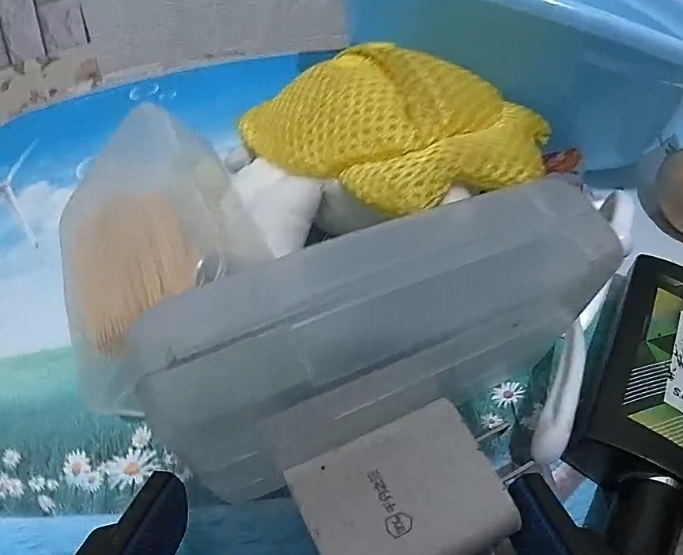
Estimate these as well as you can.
farther object (the spot at <73, 152> | the spot at <609, 451>)	spot at <73, 152>
the spot at <47, 408> depth value (cm)	14
camera-to-spot at <253, 9> distance (cm)	66
the spot at <122, 435> depth estimate (cm)	13
Euclidean the spot at <268, 88>–the spot at <122, 435> (cm)	21
real distance the spot at <609, 451> to the spot at <582, 353> (cm)	3
the spot at <268, 88> distance to camera (cm)	27
depth to the spot at <582, 353> (cm)	12
